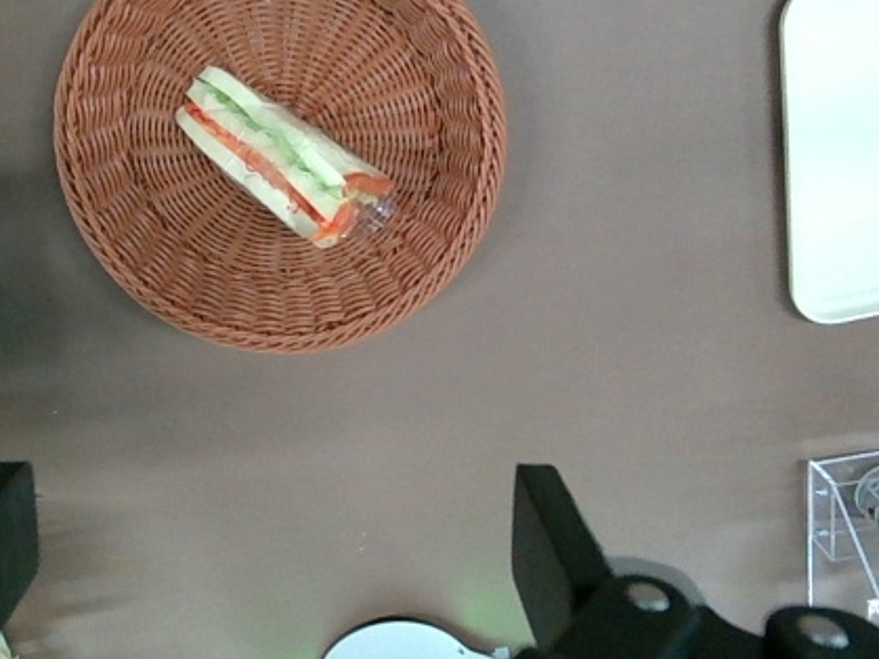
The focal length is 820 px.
Which thirds line could the sandwich reach without crossing the centre of the frame: right or left? Answer: left
The sandwich would fall on which page of a book spread, left or right, if the image is printed mirrored? Answer: right
